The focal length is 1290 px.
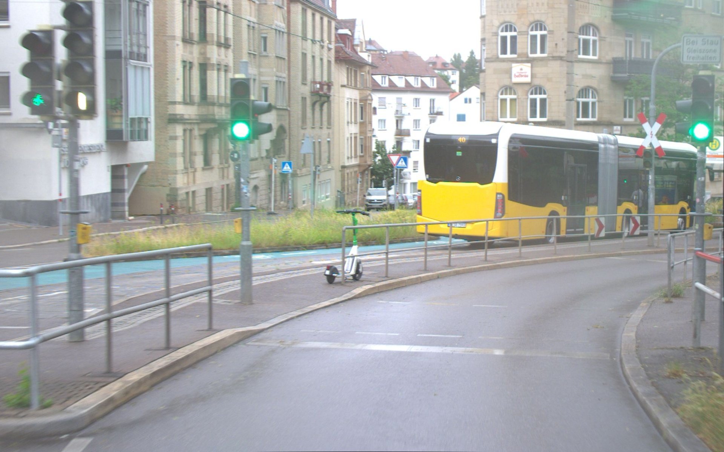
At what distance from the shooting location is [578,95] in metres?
67.4

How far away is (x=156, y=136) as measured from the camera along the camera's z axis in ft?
182

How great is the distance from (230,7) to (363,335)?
186 ft

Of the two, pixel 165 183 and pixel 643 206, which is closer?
pixel 643 206

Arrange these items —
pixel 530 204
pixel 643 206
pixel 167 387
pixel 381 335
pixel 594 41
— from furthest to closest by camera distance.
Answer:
pixel 594 41, pixel 643 206, pixel 530 204, pixel 381 335, pixel 167 387

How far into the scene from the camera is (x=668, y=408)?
838cm

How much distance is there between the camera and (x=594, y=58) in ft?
225

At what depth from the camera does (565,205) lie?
3551 cm

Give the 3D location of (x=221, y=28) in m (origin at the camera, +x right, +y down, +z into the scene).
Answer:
(-7.25, -10.09, 67.78)

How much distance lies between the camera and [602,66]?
227 feet

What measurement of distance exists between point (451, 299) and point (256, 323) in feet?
17.1

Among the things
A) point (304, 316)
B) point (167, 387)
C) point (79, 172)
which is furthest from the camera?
point (79, 172)

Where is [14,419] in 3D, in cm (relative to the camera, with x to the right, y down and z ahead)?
(-209, 119, 782)

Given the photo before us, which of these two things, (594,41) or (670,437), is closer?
(670,437)

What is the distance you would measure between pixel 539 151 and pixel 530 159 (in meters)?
0.37

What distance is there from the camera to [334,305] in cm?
1763

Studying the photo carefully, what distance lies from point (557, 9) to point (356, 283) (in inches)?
1945

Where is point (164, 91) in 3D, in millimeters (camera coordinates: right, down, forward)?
(-9100, -6015, 60171)

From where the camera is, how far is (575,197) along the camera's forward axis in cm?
3609

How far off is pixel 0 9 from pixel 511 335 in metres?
38.1

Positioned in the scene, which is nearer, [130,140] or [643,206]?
[643,206]

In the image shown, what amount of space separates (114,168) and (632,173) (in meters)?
23.0

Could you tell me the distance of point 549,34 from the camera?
67330mm
